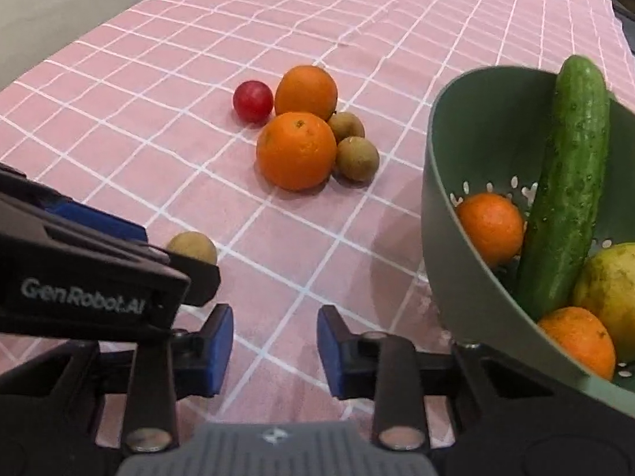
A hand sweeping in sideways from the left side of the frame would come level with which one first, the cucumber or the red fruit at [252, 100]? the red fruit
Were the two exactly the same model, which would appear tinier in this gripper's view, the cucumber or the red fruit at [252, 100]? the red fruit
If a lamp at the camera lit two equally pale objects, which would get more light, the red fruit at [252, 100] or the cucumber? the cucumber
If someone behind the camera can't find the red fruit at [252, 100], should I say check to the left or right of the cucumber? left
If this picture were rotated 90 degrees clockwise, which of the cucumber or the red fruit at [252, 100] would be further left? the cucumber
